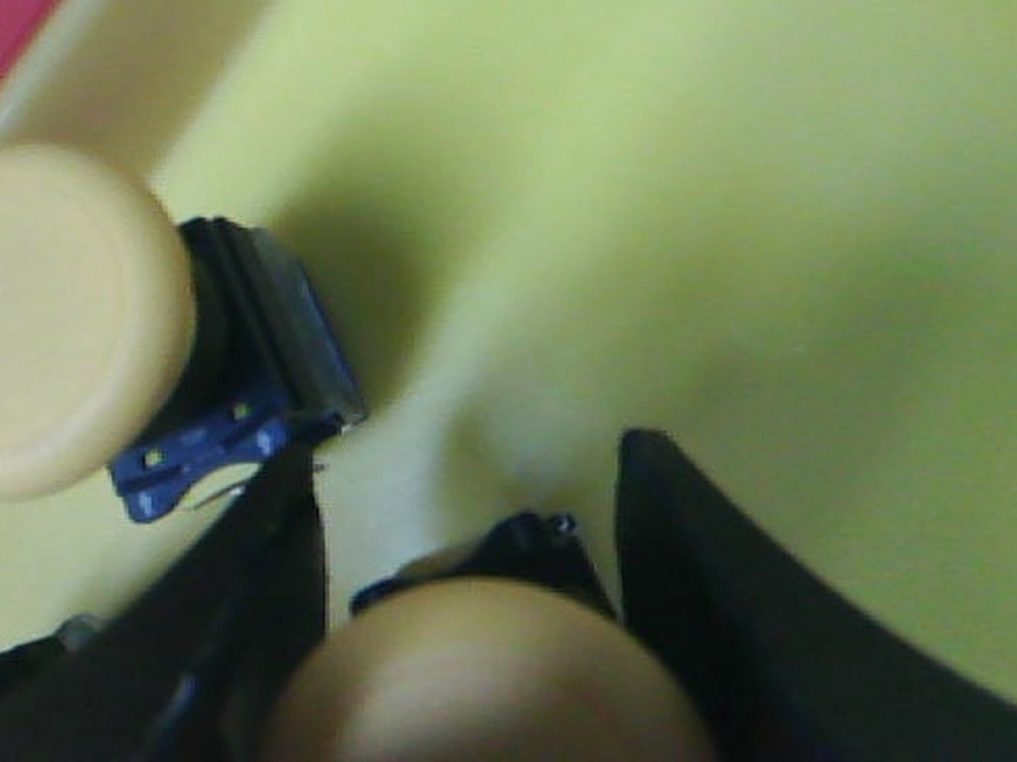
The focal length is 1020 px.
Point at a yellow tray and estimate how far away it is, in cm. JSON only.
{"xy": [680, 100], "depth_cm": 18.0}
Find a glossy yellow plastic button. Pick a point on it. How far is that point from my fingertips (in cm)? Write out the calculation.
Where the fingertips would meet: pixel (485, 521), depth ~ 11.7 cm
Glossy yellow plastic button: pixel (21, 305), depth ~ 11.0 cm
Forward = object depth - fingertip depth = 11.0 - 11.7 = -0.7 cm
Right of the fingertips ~ -5.0 cm
Down from the fingertips ~ -2.5 cm
Straight-line distance = sqrt(forward**2 + right**2 + down**2) = sqrt((-0.7)**2 + (-5.0)**2 + (-2.5)**2) = 5.6 cm
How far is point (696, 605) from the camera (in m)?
0.084
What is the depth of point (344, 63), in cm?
19.2
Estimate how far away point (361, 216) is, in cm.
18.5
